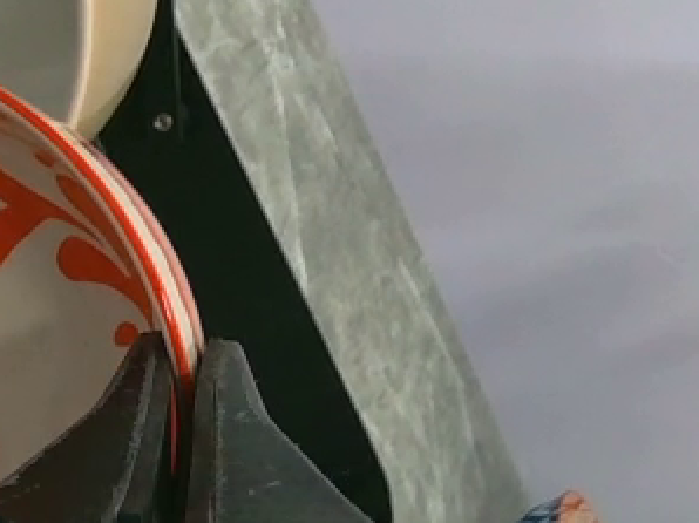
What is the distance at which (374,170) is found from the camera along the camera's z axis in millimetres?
579

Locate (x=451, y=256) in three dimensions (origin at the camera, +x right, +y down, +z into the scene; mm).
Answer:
(67, -3, 629)

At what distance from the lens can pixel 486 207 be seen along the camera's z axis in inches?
24.00

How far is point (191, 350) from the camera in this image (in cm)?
13.1

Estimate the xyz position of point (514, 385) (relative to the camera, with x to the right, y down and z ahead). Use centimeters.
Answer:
(11.3, 8.6, 65.8)

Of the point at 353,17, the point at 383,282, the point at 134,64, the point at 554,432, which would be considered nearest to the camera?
the point at 134,64

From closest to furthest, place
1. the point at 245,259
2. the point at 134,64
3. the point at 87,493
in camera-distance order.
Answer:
1. the point at 87,493
2. the point at 134,64
3. the point at 245,259

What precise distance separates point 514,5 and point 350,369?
0.241 metres

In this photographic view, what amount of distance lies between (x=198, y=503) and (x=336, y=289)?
0.403 m

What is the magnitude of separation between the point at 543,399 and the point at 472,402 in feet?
0.223

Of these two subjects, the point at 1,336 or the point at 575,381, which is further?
the point at 575,381

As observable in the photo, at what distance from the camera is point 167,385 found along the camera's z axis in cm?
11.9

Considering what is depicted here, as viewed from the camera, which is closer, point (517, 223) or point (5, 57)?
point (5, 57)

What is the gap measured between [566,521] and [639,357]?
0.140m

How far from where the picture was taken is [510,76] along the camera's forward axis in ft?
1.877

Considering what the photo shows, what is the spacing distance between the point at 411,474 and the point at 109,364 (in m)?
0.369

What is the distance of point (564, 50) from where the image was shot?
55.8 cm

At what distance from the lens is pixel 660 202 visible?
0.579 meters

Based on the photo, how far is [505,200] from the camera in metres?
0.604

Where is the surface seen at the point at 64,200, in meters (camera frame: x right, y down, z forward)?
(-0.048, -0.010, 0.152)

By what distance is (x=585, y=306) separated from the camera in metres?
0.620

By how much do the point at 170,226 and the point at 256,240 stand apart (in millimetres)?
31

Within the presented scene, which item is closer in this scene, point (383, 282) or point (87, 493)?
point (87, 493)
